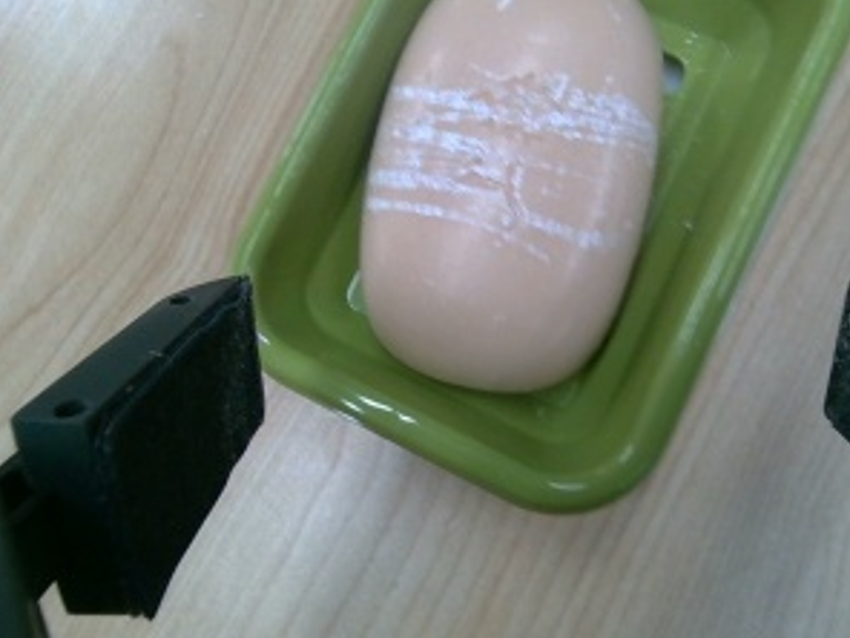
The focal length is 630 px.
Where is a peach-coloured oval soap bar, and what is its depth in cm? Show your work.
Location: (515, 142)
Endpoints: (374, 144), (644, 201)
Size in pixels = sqrt((644 - 374)^2 + (201 - 144)^2) = 276 px
Actual size: about 5.6 cm
Depth = focal length * actual size / size in pixels = 630 * 5.6 / 276 = 12.8 cm
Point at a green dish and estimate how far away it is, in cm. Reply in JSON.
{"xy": [750, 10], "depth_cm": 14.7}
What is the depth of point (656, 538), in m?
0.144
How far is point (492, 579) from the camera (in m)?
0.146
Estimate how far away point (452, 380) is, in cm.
12.8
